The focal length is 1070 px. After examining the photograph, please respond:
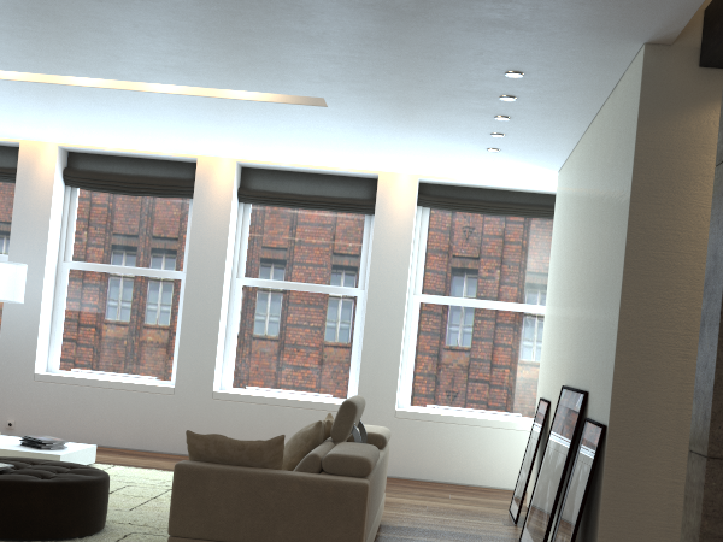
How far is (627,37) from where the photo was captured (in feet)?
18.3

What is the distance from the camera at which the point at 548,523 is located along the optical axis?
20.6 feet

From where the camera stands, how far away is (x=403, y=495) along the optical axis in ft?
30.5

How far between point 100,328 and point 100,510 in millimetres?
5164

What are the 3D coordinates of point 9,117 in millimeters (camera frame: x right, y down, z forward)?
(-3143, -1364, 9669)

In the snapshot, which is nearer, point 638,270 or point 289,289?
point 638,270

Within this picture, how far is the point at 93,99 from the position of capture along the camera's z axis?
851 centimetres

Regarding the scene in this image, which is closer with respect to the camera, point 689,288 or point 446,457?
point 689,288

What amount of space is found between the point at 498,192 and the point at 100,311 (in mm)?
4302

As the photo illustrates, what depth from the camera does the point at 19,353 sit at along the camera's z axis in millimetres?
10867

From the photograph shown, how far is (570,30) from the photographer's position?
18.3ft

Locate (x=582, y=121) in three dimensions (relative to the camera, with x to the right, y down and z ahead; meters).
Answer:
(1.55, -1.05, 7.55)

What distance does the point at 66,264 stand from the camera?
1124cm

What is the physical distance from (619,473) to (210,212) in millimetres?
6292

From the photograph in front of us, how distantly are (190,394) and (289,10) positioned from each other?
580 cm

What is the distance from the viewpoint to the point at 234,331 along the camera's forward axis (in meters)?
11.1

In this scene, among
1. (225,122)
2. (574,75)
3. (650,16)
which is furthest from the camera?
(225,122)

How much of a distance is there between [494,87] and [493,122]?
1.02 m

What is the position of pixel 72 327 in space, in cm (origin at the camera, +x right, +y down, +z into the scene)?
(-302, 59, 1119)

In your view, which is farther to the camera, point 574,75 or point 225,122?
point 225,122

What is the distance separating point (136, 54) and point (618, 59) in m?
3.04

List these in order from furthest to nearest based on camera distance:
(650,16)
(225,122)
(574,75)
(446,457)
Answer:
(446,457) → (225,122) → (574,75) → (650,16)

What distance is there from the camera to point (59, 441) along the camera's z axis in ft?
28.6
